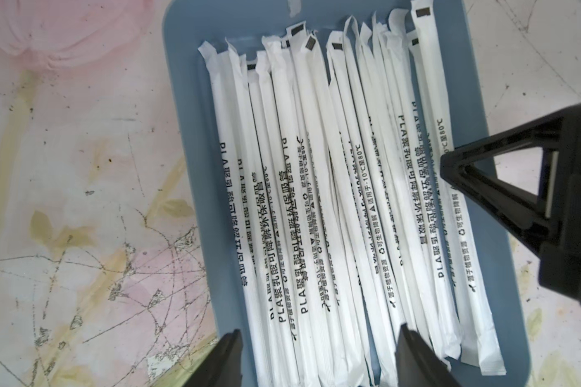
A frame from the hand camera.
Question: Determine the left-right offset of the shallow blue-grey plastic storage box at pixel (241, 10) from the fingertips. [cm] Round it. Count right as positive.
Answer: -5

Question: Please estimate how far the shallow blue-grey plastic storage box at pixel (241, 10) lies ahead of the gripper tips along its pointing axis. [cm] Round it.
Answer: 14

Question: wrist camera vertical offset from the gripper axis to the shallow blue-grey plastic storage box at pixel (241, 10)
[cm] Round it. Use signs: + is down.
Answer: -10

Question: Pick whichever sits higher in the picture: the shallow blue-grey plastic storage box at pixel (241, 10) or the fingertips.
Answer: the shallow blue-grey plastic storage box at pixel (241, 10)

